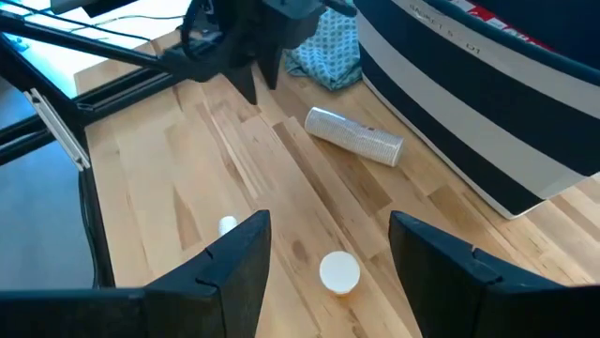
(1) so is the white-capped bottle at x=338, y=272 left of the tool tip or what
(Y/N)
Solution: N
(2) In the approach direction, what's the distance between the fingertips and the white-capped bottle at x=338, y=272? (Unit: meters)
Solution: 0.186 meters
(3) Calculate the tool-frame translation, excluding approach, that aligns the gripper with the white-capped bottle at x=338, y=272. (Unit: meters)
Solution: right by 0.025 meters, down by 0.172 meters
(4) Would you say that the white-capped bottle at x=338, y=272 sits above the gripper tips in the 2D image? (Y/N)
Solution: N
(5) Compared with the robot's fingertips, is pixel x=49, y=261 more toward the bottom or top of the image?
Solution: bottom
